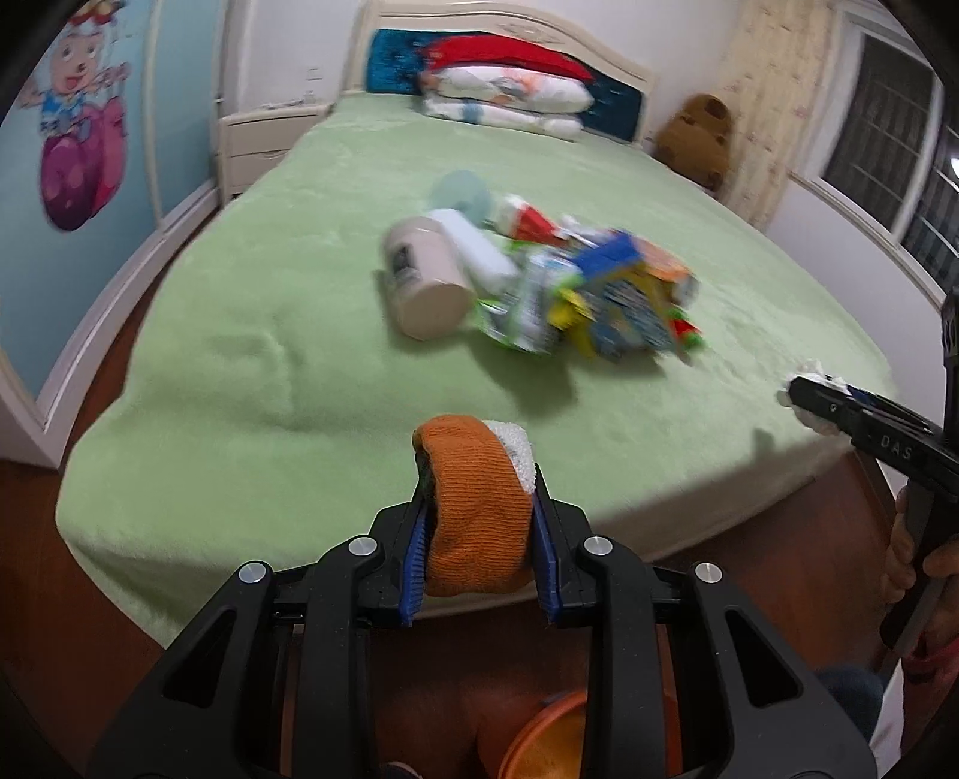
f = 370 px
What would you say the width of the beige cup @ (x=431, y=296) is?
Maybe 47 millimeters.
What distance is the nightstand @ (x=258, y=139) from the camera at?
It's about 1171 millimeters away.
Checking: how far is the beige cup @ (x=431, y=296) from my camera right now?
Depth: 214 millimeters.
